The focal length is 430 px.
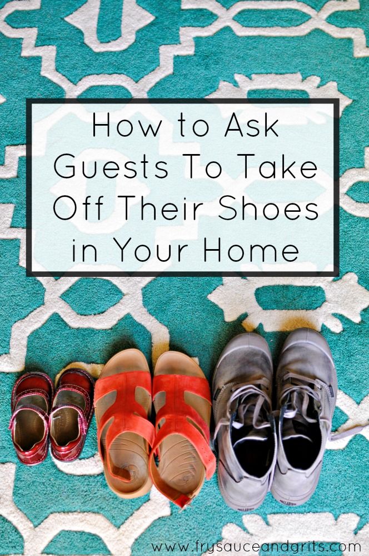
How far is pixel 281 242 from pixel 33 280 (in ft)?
1.98

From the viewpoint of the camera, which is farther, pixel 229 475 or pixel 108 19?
pixel 108 19

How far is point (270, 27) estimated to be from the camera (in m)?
1.05

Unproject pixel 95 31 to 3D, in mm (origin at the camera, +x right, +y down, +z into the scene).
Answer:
(-218, -605, 1053)

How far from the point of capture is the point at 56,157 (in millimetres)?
1048

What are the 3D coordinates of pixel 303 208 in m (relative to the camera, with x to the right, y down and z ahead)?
(0.29, -0.17, 1.04)

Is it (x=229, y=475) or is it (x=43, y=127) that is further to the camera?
(x=43, y=127)

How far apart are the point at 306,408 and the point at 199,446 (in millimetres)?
244

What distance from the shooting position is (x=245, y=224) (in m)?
1.04

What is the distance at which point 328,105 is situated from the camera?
41.0 inches

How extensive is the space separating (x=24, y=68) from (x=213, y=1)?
0.49 metres

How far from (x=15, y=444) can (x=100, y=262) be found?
0.45 metres

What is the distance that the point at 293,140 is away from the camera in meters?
1.04

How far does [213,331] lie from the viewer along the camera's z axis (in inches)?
40.2

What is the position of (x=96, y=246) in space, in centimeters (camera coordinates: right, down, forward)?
(-21, -8, 104)

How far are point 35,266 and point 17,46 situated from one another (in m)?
0.54

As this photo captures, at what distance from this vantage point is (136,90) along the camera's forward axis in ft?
3.43

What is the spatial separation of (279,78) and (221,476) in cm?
94

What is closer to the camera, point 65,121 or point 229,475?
point 229,475

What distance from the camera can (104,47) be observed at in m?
1.05

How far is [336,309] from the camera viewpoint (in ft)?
3.34
